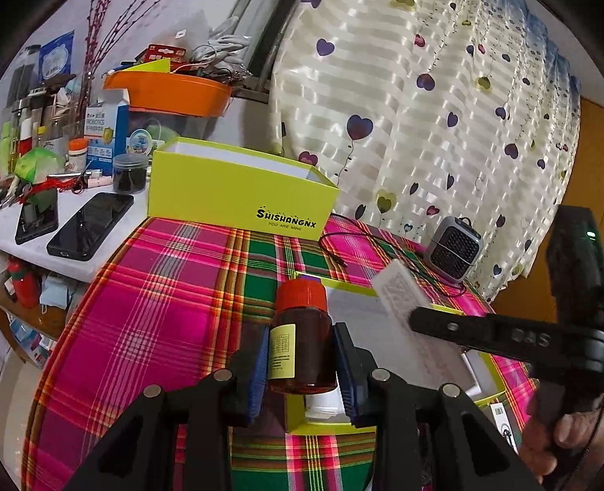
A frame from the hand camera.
the spot at (201, 91) camera depth: 35.0 cm
the spot at (283, 169) or the brown bottle seen at (301, 339) farther away: the spot at (283, 169)
far object the plaid-covered desk seen at (148, 305) vs the spot at (286, 326): the plaid-covered desk seen at (148, 305)
